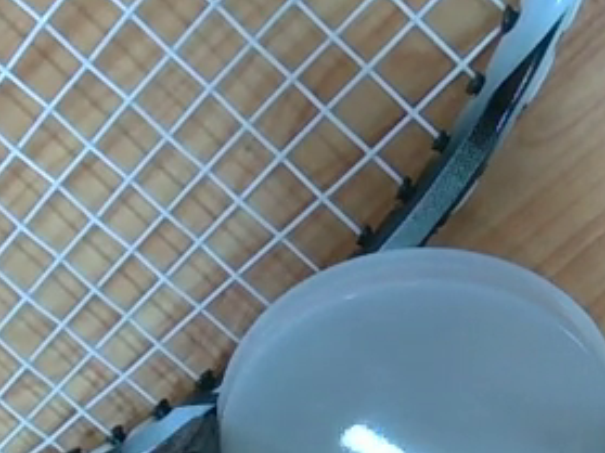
- estimated depth of the spot at (59,211): 156 millimetres
- less depth (the spot at (217,3) vs the spot at (289,308)): The spot at (289,308)
- farther one between the spot at (462,5) and the spot at (155,384): The spot at (155,384)
- camera-to-spot at (230,311) distance: 155 millimetres
- depth to the spot at (278,250): 151 millimetres
